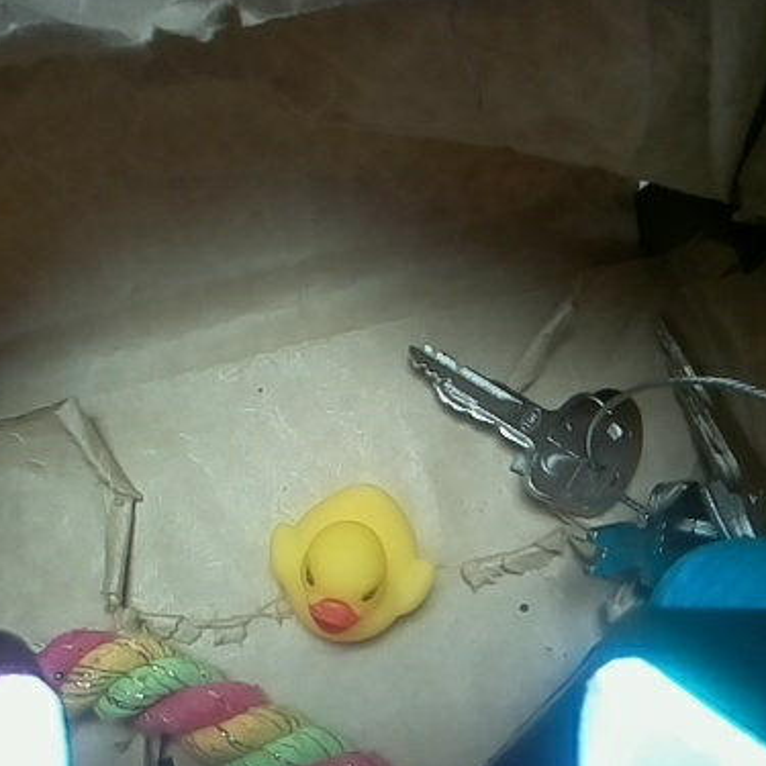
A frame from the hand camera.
the yellow duck located at [352, 572] physical width: 0.030 meters.
viewer distance to the yellow duck located at [352, 572]: 0.134 meters.
